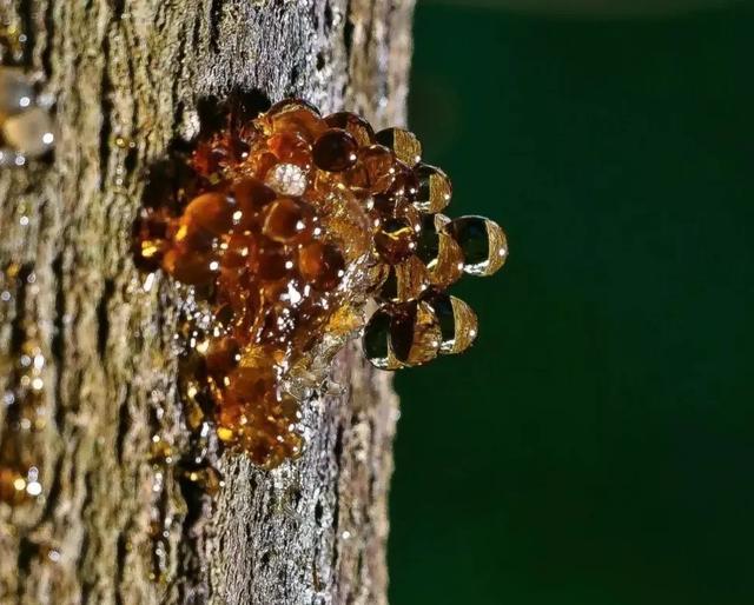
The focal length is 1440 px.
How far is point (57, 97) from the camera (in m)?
0.15
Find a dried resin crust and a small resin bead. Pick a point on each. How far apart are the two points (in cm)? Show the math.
Dried resin crust: at (309, 258), depth: about 16.2 cm
Small resin bead: at (440, 251), depth: about 18.2 cm
Gap in the image plane: about 1.6 cm
Depth gap = 18.2 - 16.2 = 2.0 cm
Straight-line distance = sqrt(gap in the image plane^2 + depth gap^2) = sqrt(1.6^2 + 2.0^2) = 2.6 cm
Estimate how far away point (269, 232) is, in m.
0.16
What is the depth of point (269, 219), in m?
0.16
